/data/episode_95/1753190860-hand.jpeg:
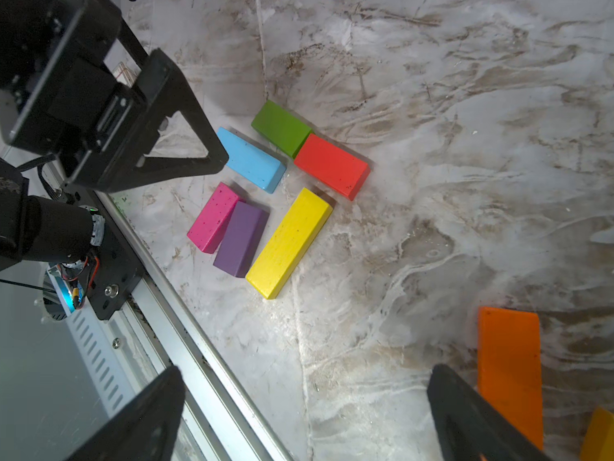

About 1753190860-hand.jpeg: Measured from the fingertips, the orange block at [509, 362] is 13.7 centimeters away.
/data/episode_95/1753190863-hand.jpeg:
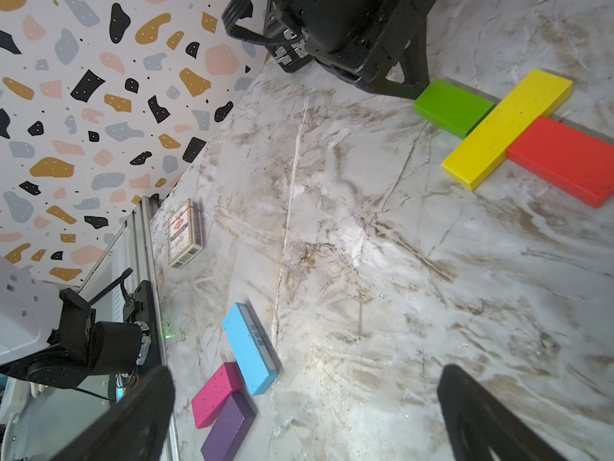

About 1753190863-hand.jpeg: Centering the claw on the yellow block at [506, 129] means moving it 14.4 centimeters to the right and 5.6 centimeters up.
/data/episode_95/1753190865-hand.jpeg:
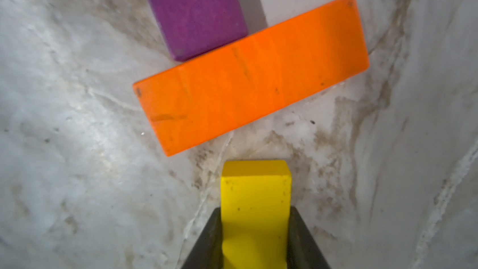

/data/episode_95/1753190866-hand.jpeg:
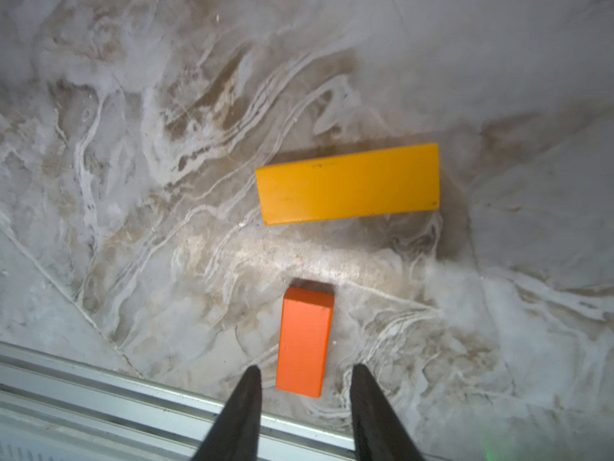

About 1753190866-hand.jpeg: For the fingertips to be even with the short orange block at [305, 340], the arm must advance 5.3 centimeters.
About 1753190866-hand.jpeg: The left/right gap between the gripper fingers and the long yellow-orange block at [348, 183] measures 1.9 centimeters to the right.
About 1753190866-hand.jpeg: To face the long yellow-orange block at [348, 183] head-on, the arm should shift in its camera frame up.
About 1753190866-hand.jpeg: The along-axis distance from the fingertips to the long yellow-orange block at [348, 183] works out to 6.8 centimeters.
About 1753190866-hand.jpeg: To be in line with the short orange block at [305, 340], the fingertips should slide 0.2 centimeters to the left.
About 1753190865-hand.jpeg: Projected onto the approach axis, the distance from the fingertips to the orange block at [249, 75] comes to 0.7 centimeters.
